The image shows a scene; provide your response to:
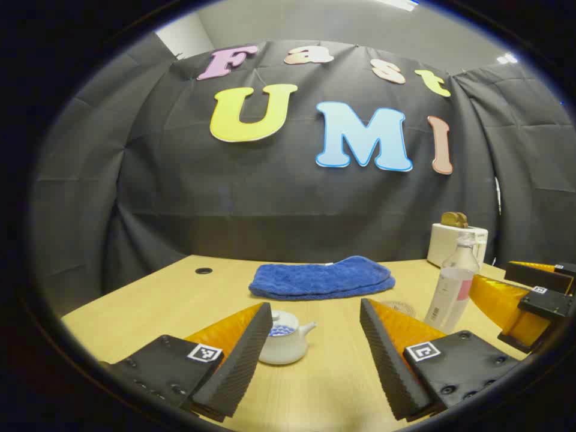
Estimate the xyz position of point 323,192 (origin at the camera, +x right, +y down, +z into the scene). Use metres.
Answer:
(0.123, -0.092, 0.655)

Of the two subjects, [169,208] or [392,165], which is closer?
[392,165]

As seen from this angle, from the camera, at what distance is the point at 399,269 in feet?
1.794

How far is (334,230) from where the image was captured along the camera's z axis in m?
0.659

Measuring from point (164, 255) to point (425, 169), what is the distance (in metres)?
1.148

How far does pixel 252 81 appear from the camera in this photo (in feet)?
2.169

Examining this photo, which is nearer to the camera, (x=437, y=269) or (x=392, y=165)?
(x=437, y=269)

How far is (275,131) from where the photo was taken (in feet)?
2.089

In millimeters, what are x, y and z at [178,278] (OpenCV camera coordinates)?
(-339, 205, 486)

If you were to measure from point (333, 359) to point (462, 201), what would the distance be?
81.8cm

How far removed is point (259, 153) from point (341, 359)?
27.69 inches

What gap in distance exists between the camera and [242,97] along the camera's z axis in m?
0.649

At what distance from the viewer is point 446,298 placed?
17.2 centimetres

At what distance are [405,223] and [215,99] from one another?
3.209 feet

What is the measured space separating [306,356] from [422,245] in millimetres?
650

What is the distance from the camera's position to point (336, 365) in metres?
0.182

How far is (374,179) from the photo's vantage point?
629 mm

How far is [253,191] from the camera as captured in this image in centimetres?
67.2

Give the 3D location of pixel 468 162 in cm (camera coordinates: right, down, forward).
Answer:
(78.2, -28.5, 53.5)

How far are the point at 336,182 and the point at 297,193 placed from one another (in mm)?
145
